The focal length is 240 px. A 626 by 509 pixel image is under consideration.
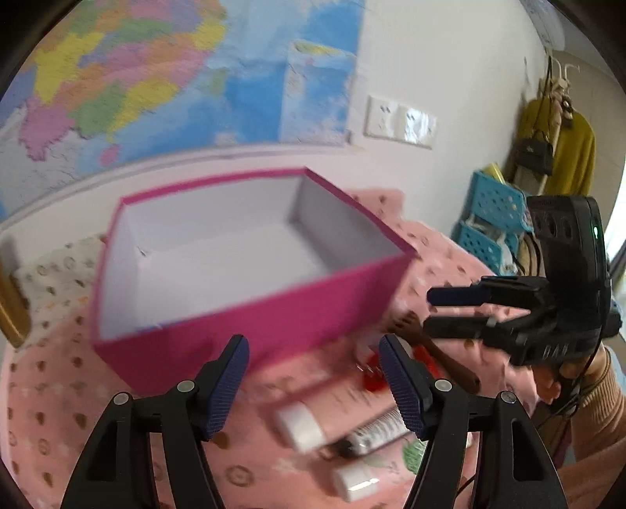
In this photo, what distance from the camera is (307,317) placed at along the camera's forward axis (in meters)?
0.188

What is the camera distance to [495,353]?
237 millimetres

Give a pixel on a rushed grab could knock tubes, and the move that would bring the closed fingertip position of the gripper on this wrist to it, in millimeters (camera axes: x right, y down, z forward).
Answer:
(301, 427), offset (-8, 78, 21)

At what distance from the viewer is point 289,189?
1.203ft

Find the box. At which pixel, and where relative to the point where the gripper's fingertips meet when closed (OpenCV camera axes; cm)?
[250, 313], offset (-4.0, -0.9, 1.9)

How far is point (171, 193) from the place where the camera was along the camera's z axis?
0.272 metres

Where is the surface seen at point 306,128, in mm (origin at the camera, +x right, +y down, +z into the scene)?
(-12, -243, 350)

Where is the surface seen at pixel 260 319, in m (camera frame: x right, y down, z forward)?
(-0.036, 0.031, 0.159)

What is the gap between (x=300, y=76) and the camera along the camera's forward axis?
0.931 feet

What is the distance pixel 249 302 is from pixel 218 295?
15.1 centimetres

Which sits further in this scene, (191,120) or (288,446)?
(191,120)

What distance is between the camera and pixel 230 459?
14.4cm

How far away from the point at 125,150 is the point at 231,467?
39.0 centimetres

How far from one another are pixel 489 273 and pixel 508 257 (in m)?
0.546

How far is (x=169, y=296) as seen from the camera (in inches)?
10.20

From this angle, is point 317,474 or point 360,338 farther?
point 360,338

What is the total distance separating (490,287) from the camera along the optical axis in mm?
161

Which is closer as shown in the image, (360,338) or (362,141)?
(360,338)

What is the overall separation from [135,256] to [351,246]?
0.308 meters
